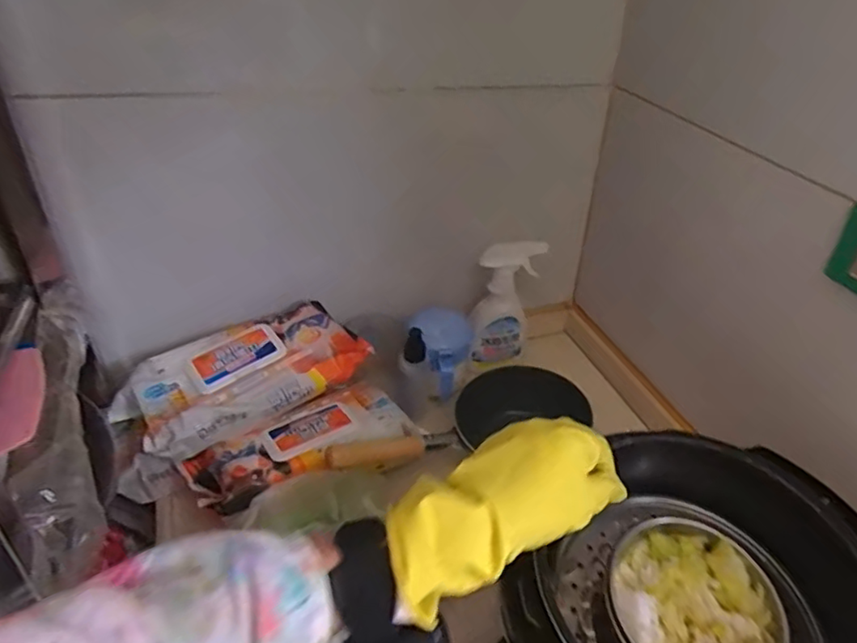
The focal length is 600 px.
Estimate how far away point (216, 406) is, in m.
0.66
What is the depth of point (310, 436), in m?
0.65
